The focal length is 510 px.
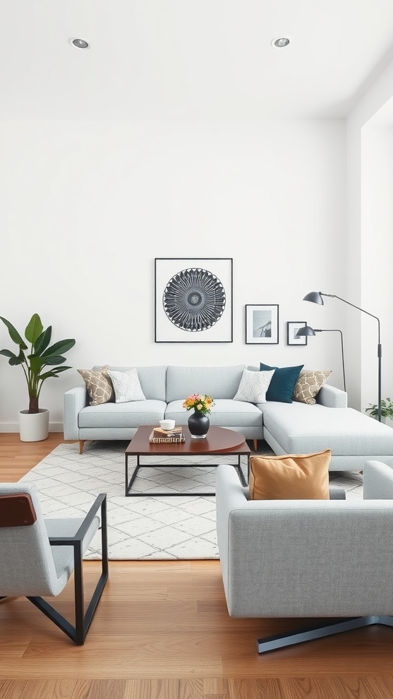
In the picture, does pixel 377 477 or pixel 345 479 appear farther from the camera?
pixel 345 479

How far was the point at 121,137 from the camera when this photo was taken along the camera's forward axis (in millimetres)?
5892

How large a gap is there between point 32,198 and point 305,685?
18.2ft

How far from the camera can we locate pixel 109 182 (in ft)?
19.4

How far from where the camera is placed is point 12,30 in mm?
4008

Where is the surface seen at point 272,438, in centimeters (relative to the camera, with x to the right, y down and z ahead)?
(66, 77, 445)

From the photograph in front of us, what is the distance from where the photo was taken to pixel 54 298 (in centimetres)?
595

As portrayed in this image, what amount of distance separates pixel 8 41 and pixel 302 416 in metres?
3.93

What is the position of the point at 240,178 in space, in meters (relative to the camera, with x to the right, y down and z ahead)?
(0.51, -1.98, 5.96)

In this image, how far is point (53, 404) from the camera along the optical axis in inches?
236

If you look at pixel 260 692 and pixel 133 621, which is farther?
pixel 133 621

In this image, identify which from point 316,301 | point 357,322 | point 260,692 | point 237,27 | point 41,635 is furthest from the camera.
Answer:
point 357,322

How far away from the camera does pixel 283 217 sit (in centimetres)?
598

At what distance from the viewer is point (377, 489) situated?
222 cm

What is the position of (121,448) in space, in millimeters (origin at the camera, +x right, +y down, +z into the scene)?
(-749, 992, 5133)

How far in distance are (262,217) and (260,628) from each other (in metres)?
4.76

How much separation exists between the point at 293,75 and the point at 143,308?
283 cm

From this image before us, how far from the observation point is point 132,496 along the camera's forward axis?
3.66 m

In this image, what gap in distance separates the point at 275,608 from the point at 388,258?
4.55 meters

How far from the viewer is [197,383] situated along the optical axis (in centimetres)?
559

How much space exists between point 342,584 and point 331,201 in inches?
197

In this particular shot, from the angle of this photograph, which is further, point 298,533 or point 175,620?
point 175,620

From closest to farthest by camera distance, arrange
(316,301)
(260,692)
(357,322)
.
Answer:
(260,692)
(316,301)
(357,322)
